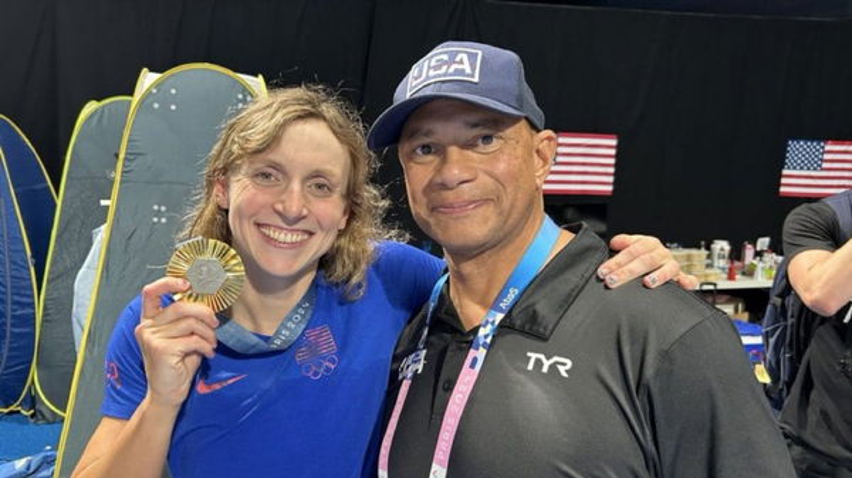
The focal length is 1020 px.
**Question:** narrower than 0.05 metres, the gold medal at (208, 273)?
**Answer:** No

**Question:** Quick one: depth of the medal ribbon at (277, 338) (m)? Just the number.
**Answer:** 1.33

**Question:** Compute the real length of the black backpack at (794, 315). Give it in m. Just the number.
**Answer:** 0.41

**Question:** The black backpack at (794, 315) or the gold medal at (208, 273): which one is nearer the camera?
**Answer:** gold medal

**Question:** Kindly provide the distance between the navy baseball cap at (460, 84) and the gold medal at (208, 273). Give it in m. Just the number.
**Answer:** 0.39

